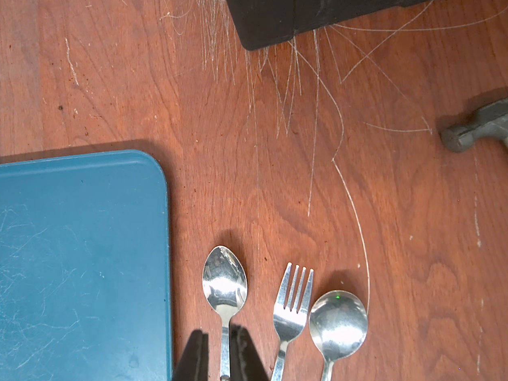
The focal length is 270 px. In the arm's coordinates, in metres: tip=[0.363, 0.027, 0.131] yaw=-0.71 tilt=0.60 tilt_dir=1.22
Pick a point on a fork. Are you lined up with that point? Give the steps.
Fork: pixel (289, 314)
Going straight down, the gripper lands at: (261, 279)
Offset right in the picture ≈ 0.020 m
Offset up in the picture ≈ -0.022 m
Picture right, in the arm's axes = (cos(yaw), sin(yaw)) = (cos(-0.71), sin(-0.71)) = (0.758, -0.652)
Picture up, in the arm's axes = (-sin(yaw), cos(yaw)) = (0.652, 0.758)
Move = offset right × picture right + offset up × picture up = 0.020 × (0.758, -0.652) + (-0.022) × (0.652, 0.758) = (0.001, -0.030) m
Goal = tip + move = (0.363, 0.027) + (0.001, -0.030) = (0.364, -0.003) m
Length of the move = √(0.001² + (-0.030)²) = 0.030 m
Lined up (within 0.02 m)? 0.030 ≥ 0.02, so no
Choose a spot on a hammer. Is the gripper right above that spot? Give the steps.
Hammer: pixel (497, 122)
Going straight down, the gripper lands at: (261, 279)
Offset right in the picture ≈ 0.145 m
Offset up in the picture ≈ 0.097 m
Picture right, in the arm's axes = (cos(yaw), sin(yaw)) = (cos(-0.71), sin(-0.71)) = (0.758, -0.652)
Picture up, in the arm's axes = (-sin(yaw), cos(yaw)) = (0.652, 0.758)
Move = offset right × picture right + offset up × picture up = 0.145 × (0.758, -0.652) + 0.097 × (0.652, 0.758) = (0.173, -0.021) m
Goal = tip + move = (0.363, 0.027) + (0.173, -0.021) = (0.536, 0.006) m
Length of the move = √(0.173² + (-0.021)²) = 0.174 m
Lined up (within 0.02 m)? 0.174 ≥ 0.02, so no
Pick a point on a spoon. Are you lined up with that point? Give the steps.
Spoon: pixel (224, 283)
Going straight down, the gripper lands at: (261, 279)
Offset right in the picture ≈ -0.026 m
Offset up in the picture ≈ -0.003 m
Picture right, in the arm's axes = (cos(yaw), sin(yaw)) = (cos(-0.71), sin(-0.71)) = (0.758, -0.652)
Picture up, in the arm's axes = (-sin(yaw), cos(yaw)) = (0.652, 0.758)
Move = offset right × picture right + offset up × picture up = -0.026 × (0.758, -0.652) + (-0.003) × (0.652, 0.758) = (-0.022, 0.015) m
Goal = tip + move = (0.363, 0.027) + (-0.022, 0.015) = (0.341, 0.042) m
Length of the move = √((-0.022)² + 0.015²) = 0.027 m
Lined up (within 0.02 m)? 0.027 ≥ 0.02, so no
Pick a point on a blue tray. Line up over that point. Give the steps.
Blue tray: pixel (20, 335)
Going straight down, the gripper lands at: (261, 279)
Offset right in the picture ≈ -0.229 m
Offset up in the picture ≈ -0.061 m
Picture right, in the arm's axes = (cos(yaw), sin(yaw)) = (cos(-0.71), sin(-0.71)) = (0.758, -0.652)
Picture up, in the arm's axes = (-sin(yaw), cos(yaw)) = (0.652, 0.758)
Move = offset right × picture right + offset up × picture up = -0.229 × (0.758, -0.652) + (-0.061) × (0.652, 0.758) = (-0.213, 0.103) m
Goal = tip + move = (0.363, 0.027) + (-0.213, 0.103) = (0.150, 0.130) m
Length of the move = √((-0.213)² + 0.103²) = 0.237 m
Already lined up (within 0.02 m)? 0.237 ≥ 0.02, so no
